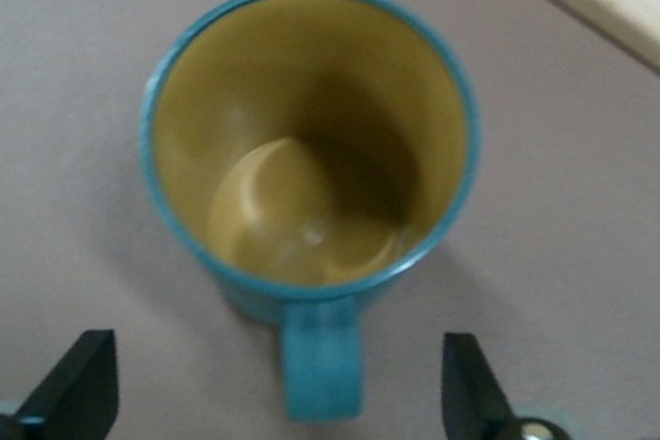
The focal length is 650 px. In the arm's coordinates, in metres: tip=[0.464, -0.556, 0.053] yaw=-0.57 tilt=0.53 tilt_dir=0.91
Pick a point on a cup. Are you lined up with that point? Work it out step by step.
Cup: pixel (308, 121)
Spot straight below the gripper: (278, 377)
Offset right in the image ≈ 0.009 m
Offset up in the image ≈ 0.093 m
Image right, in the arm's axes = (cos(yaw), sin(yaw)) = (cos(-0.57), sin(-0.57)) = (0.842, -0.540)
Image up, in the arm's axes = (-sin(yaw), cos(yaw)) = (0.540, 0.842)
Move = offset right × image right + offset up × image up = 0.009 × (0.842, -0.540) + 0.093 × (0.540, 0.842) = (0.058, 0.073) m
Goal = tip + move = (0.464, -0.556) + (0.058, 0.073) = (0.522, -0.483) m
Length of the move = √(0.058² + 0.073²) = 0.093 m
Lined up (within 0.02 m)? 0.093 ≥ 0.02, so no
